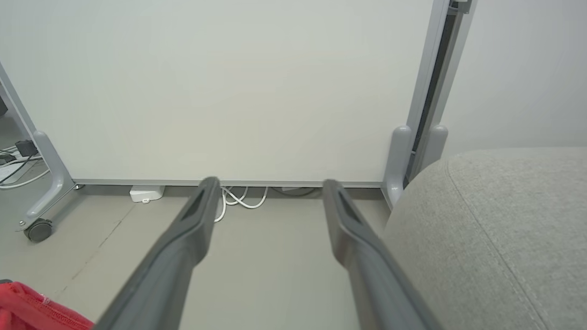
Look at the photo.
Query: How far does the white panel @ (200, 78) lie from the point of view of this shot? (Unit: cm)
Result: 57.8
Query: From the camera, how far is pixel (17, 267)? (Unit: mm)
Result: 577
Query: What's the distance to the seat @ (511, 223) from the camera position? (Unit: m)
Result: 0.231
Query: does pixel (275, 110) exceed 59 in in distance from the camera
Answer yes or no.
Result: No
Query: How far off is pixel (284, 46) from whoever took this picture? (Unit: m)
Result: 0.539
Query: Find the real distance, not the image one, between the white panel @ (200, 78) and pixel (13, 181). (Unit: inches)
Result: 37.3
